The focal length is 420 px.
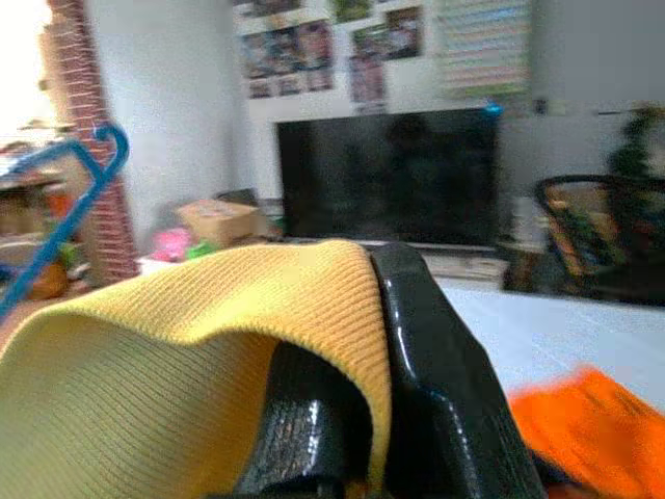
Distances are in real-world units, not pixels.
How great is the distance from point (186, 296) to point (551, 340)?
53.0 centimetres

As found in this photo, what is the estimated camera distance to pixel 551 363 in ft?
1.498

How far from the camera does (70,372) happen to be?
9.3cm

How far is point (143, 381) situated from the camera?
9.1 cm

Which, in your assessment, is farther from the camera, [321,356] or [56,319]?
[56,319]

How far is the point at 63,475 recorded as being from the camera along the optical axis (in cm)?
9.3

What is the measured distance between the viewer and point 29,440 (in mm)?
94

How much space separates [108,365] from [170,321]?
0.034 meters

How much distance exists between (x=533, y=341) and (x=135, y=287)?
0.523 m

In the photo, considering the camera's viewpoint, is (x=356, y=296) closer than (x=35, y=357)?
Yes

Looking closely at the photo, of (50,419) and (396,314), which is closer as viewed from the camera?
(396,314)

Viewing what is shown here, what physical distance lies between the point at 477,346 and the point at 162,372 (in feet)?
0.214

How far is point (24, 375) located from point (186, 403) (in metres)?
0.036

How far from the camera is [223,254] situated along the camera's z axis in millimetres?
84

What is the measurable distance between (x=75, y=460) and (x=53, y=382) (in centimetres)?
1.8

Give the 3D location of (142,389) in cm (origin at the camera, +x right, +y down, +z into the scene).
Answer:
(-4.1, 3.1, 9.1)

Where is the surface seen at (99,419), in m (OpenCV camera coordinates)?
(-0.051, 0.038, 0.092)

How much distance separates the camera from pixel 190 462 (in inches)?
3.59

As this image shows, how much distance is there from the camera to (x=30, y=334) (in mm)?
90

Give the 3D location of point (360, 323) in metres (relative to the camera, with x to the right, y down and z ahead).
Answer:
(0.004, 0.011, 0.061)

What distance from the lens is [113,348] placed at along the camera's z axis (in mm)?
92
